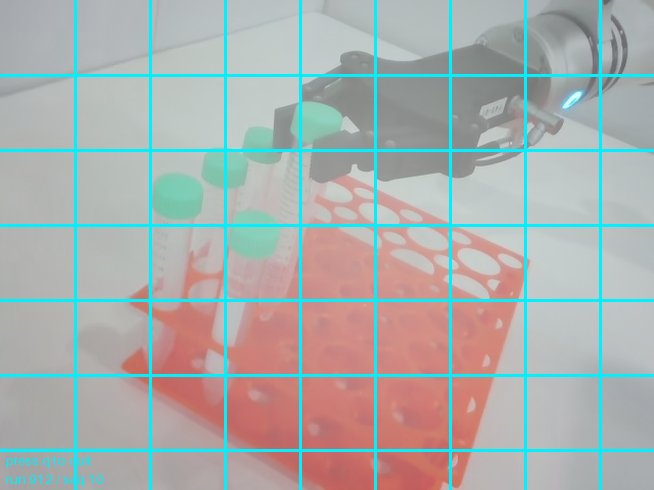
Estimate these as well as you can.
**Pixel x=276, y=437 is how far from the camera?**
30.3 cm

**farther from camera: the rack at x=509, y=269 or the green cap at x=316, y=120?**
the rack

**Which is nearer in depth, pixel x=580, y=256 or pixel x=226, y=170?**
pixel x=226, y=170

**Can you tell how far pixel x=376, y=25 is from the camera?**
91.5 cm

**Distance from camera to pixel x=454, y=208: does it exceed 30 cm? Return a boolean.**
true

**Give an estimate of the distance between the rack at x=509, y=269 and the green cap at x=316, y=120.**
19.2 cm

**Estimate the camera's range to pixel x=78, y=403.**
29.9 cm

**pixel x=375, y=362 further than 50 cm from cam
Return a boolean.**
false

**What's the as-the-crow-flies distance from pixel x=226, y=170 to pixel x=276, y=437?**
13.1 cm

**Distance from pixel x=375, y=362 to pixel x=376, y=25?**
72.7 cm

